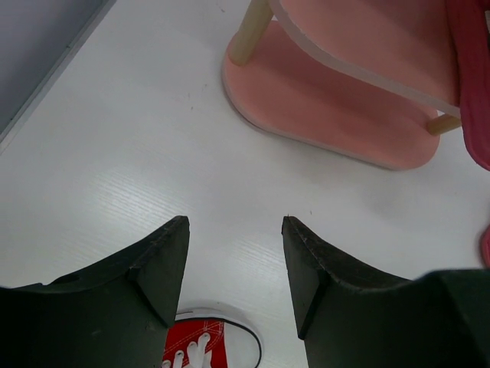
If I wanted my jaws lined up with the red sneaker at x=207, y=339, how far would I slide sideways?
left: 3.9 centimeters

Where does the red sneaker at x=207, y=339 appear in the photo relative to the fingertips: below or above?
below

